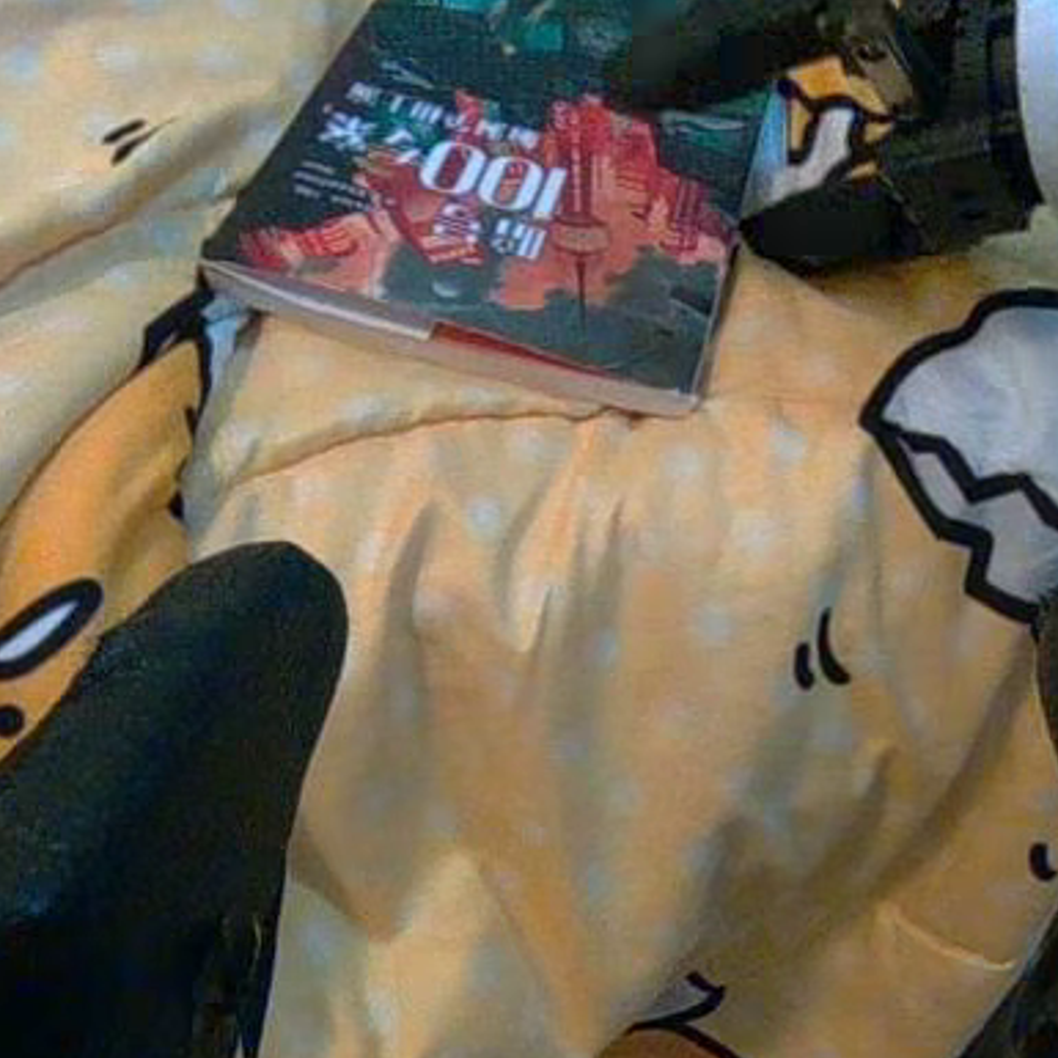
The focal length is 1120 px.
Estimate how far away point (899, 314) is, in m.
0.313
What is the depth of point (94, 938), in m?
0.060
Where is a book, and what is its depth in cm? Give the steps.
Pixel: (457, 204)
Endpoints: (310, 96), (740, 201)
Apparent span = √((740 - 310)² + (201 - 96)²) = 443 px
True span ≈ 13.3 cm
Depth = focal length × true span / apparent span = 1120 × 13.3 / 443 = 33.6 cm
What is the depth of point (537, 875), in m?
0.298
